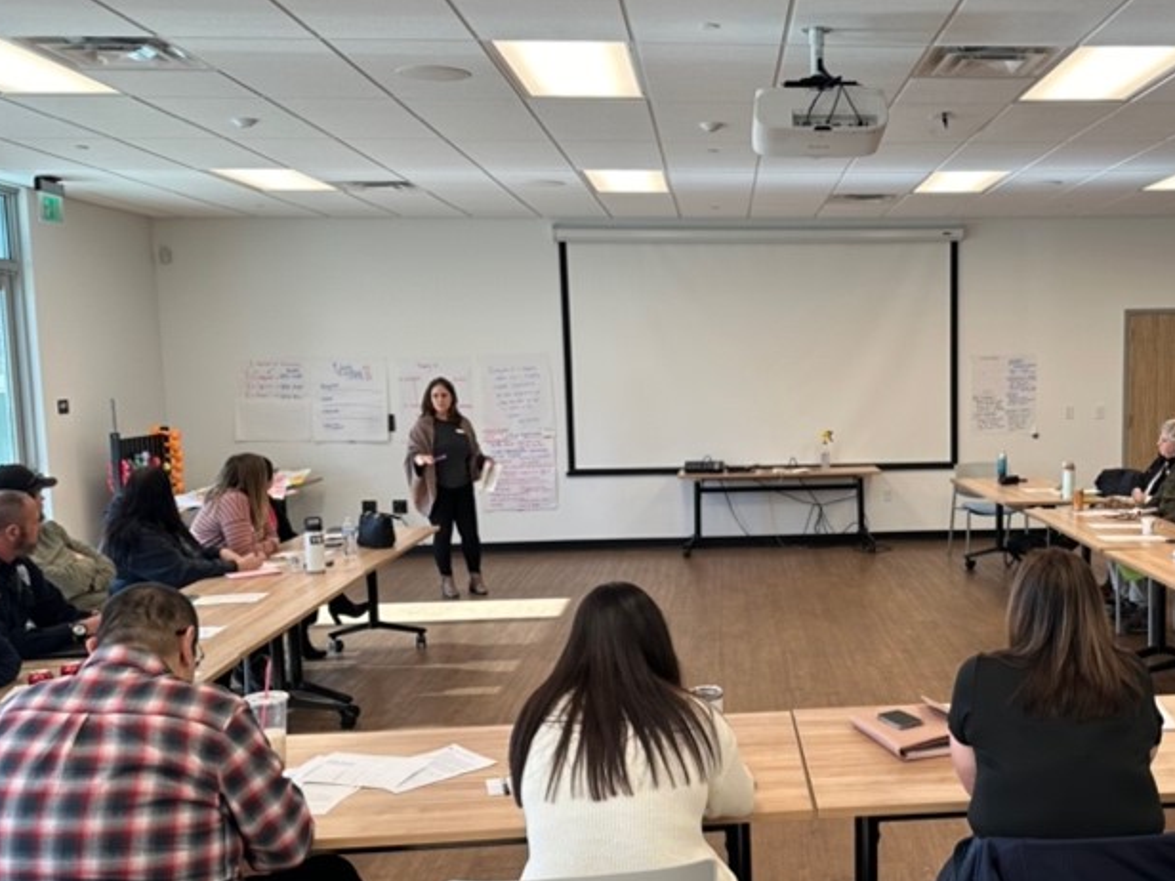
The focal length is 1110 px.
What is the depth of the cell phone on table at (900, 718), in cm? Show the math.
Opposite edges: (877, 715), (923, 723)
Physical span ~ 11.6 cm
Span in pixels = sqrt((923 - 877)**2 + (723 - 715)**2) = 47 px
Distance = focal length * physical span / span in pixels = 1110 * 11.6 / 47 = 274.0 cm
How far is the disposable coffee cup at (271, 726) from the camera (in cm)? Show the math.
Opposite edges: (250, 693), (284, 760)
Physical span ~ 17.3 cm
Span in pixels = sqrt((284 - 250)**2 + (760 - 693)**2) = 75 px
Distance = focal length * physical span / span in pixels = 1110 * 17.3 / 75 = 256.0 cm
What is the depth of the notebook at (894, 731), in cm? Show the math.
Opposite edges: (856, 730), (946, 721)
Physical span ~ 21.3 cm
Span in pixels = sqrt((946 - 856)**2 + (730 - 721)**2) = 90 px
Distance = focal length * physical span / span in pixels = 1110 * 21.3 / 90 = 262.7 cm
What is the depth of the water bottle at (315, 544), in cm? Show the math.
Opposite edges: (314, 516), (314, 573)
Physical span ~ 26.4 cm
Span in pixels = 573 - 516 = 57 px
Distance = focal length * physical span / span in pixels = 1110 * 26.4 / 57 = 514.1 cm
